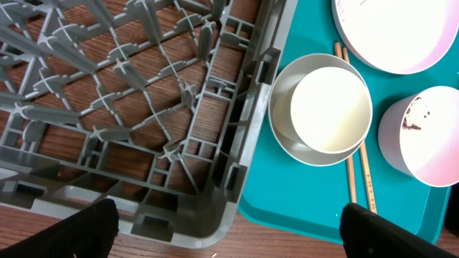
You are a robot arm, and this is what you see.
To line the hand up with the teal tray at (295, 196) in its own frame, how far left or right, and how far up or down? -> right by 82 mm, down by 130 mm
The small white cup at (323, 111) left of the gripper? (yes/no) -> no
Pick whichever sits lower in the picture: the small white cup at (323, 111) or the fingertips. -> the fingertips
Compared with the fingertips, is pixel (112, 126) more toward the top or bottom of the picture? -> top
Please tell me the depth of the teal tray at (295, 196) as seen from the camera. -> about 291 mm
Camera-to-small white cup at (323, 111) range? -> about 205 mm
